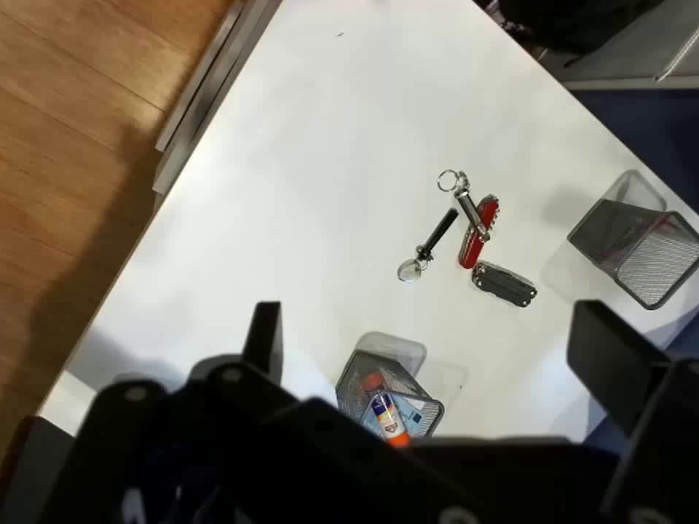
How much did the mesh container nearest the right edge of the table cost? The photo cannot show its price.
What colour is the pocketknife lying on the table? Red
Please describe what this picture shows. A view past dark gripper parts shows a white table above a wooden floor, with a few small tools and keyring items near its centre and two dark mesh containers, one of which holds a glue stick.
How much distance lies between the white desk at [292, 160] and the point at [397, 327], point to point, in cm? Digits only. 26.0
